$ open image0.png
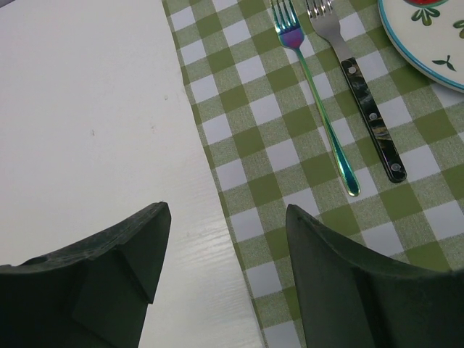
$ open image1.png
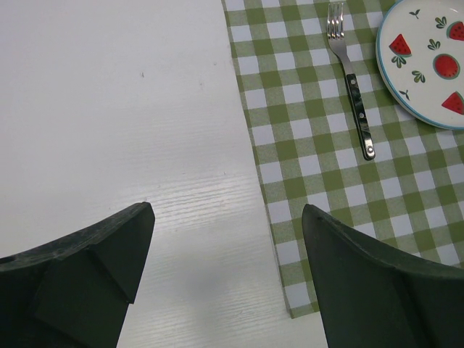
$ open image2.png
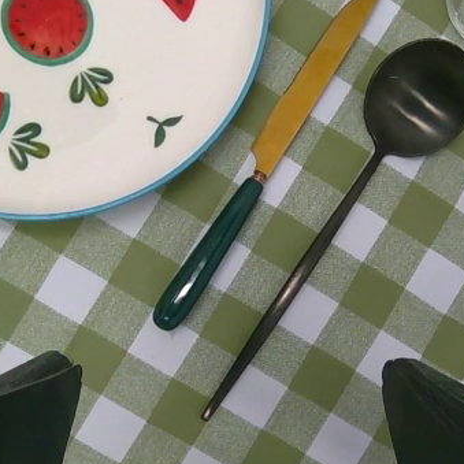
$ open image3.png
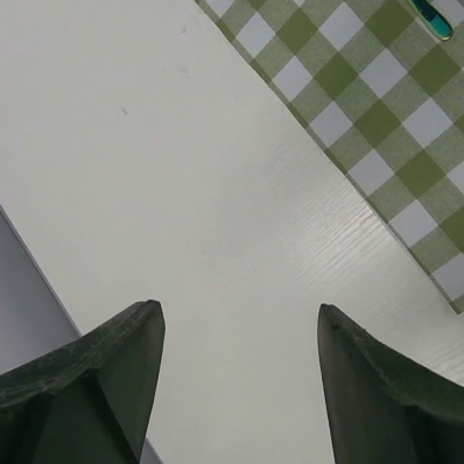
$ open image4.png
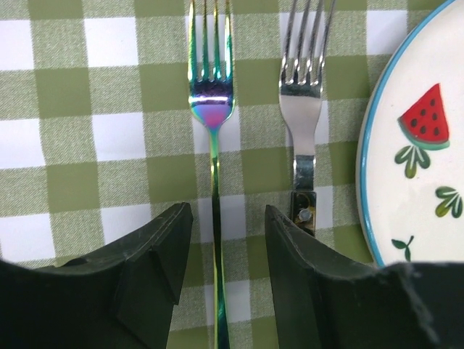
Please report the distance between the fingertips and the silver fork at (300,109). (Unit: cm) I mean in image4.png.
about 6.7 centimeters
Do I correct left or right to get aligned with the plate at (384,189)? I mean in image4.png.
right
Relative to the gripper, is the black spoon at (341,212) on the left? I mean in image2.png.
no
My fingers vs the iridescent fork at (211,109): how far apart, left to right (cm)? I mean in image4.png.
left by 0.8 centimeters
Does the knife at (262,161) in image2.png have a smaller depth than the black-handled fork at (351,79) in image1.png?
yes
